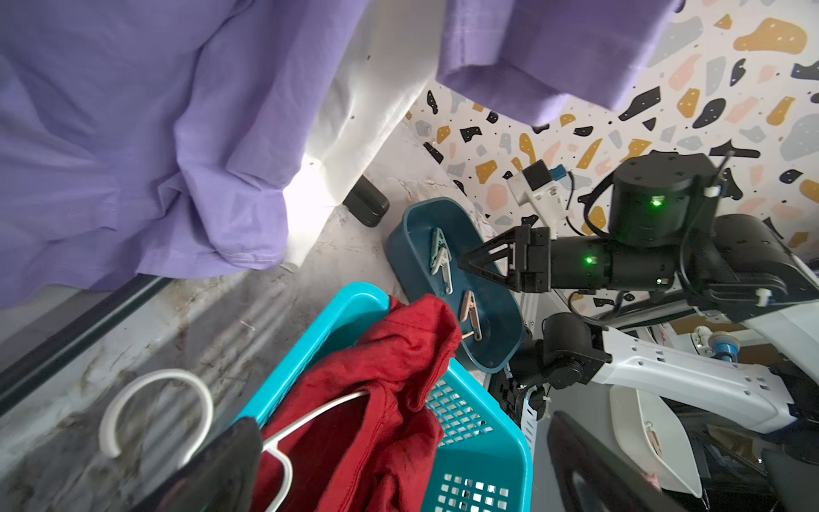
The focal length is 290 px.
What about the white clothespin seen at (467, 304), within 70 cm of the jaw tips?
yes
